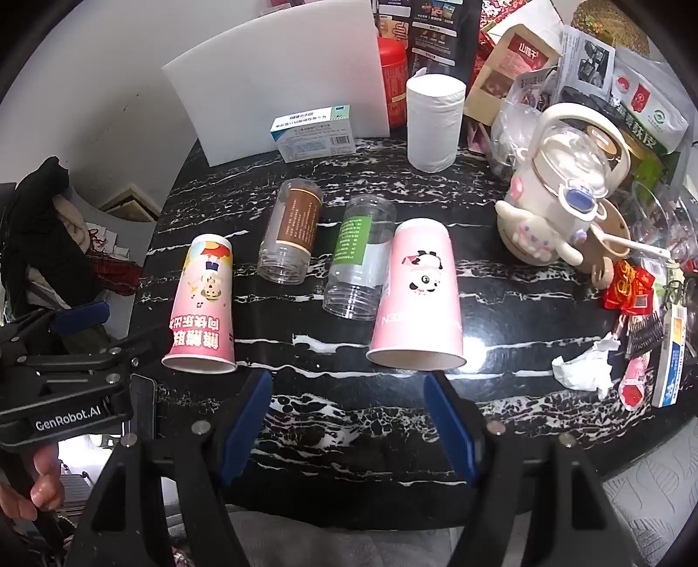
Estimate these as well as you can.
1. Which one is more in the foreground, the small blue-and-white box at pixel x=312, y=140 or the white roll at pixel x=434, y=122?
the white roll
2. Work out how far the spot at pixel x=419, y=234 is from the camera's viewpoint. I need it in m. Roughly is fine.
0.24 metres
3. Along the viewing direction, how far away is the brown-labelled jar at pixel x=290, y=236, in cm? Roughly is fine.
28 centimetres
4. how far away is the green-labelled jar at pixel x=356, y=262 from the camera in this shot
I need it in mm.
249 millimetres
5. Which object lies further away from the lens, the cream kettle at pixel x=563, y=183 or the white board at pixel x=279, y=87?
the white board
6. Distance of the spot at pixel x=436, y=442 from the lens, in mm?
238 millimetres
